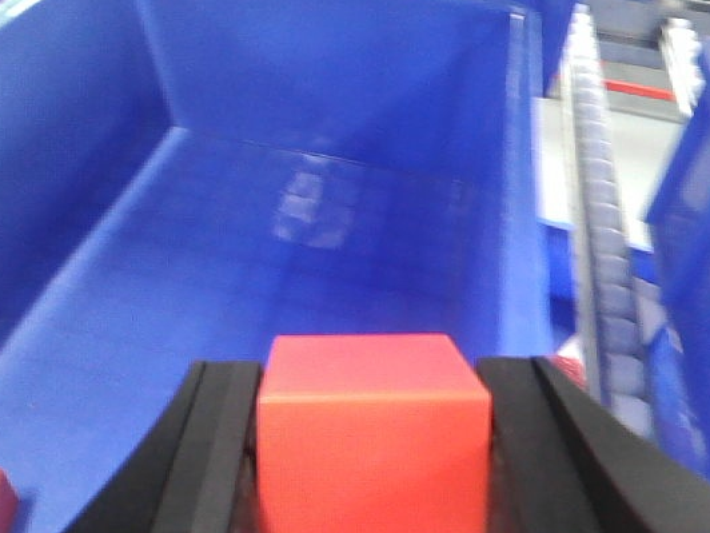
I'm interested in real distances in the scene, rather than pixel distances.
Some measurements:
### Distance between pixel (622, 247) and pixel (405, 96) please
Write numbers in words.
nine inches

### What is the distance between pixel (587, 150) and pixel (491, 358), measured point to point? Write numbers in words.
twenty-five inches

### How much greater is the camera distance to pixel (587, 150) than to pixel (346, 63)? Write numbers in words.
five inches

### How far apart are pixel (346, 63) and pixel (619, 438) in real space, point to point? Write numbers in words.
twenty inches

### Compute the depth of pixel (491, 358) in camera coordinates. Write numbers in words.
four inches

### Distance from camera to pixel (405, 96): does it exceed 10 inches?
yes

